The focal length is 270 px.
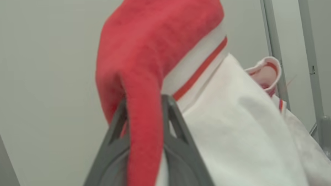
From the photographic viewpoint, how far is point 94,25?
0.533 meters

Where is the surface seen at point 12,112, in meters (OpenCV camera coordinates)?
(-0.260, 0.033, 0.447)

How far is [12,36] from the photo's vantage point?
0.438m

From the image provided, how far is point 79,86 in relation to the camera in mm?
526

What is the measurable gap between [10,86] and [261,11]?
826 millimetres

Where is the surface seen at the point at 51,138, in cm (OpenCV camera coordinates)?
(-21.2, 8.5, 49.5)

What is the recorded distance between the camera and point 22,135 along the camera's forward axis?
0.458 m

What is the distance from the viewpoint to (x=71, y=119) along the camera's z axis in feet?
1.702

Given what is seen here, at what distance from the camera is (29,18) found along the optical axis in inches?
17.82

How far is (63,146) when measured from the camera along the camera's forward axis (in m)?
0.511

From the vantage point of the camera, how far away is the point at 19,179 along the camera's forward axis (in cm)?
45.9

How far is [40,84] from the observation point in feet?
1.559

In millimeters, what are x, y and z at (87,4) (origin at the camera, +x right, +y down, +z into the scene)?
(-154, -175, 520)
